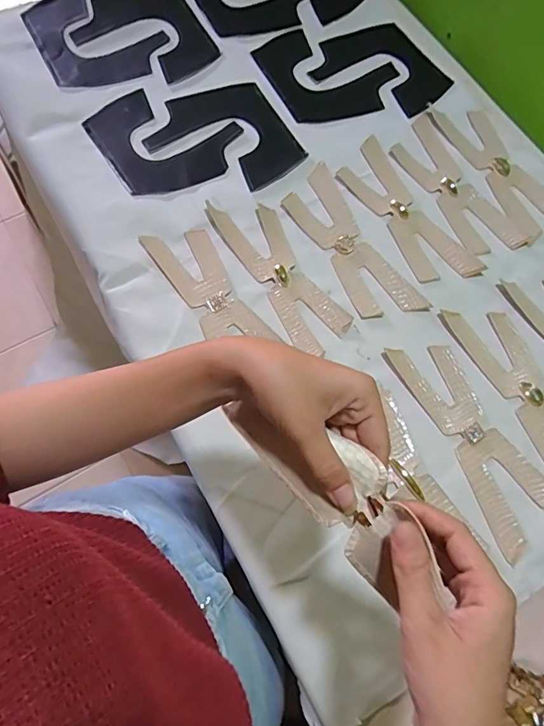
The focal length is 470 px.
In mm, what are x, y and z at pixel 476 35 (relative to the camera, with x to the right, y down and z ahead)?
(303, -486, 703)

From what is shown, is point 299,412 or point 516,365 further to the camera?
point 516,365

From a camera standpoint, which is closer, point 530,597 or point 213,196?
point 530,597

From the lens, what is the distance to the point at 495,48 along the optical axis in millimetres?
702

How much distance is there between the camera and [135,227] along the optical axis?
57.6 centimetres

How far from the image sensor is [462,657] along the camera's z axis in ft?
0.754

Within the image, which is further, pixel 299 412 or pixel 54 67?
pixel 54 67

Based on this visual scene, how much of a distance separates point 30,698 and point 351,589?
0.351 meters

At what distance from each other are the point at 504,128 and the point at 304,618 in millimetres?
664

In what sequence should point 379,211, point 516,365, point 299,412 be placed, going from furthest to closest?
point 379,211
point 516,365
point 299,412

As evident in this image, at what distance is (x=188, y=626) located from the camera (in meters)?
0.256

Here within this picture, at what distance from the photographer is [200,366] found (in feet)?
0.953

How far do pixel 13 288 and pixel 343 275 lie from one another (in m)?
1.076

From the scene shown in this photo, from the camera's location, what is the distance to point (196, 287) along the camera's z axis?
55.6 cm

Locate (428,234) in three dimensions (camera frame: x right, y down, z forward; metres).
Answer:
(0.195, -0.161, 0.592)

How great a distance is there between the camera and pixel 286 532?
470 millimetres

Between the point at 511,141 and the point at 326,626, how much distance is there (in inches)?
25.35

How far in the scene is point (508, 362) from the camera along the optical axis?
53.9 centimetres

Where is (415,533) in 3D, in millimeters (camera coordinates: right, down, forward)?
(80, 95, 264)

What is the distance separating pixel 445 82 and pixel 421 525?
2.171ft

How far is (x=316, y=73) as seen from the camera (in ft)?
2.232

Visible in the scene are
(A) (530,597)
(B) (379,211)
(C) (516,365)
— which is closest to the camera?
(A) (530,597)

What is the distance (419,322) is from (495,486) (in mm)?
194
